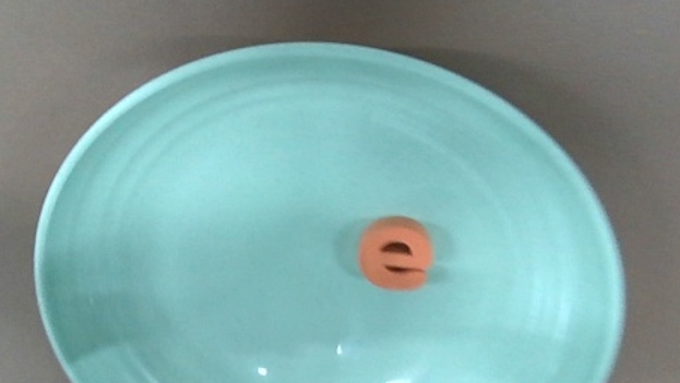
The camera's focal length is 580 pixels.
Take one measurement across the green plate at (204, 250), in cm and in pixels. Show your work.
Actual size ≈ 19.0 cm
Edges: (41, 215), (622, 328)
Apparent size = √((622 - 41)² + (328 - 215)²) = 592 px
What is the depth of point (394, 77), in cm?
16.7
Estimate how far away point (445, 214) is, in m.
0.195
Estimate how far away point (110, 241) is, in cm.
20.9
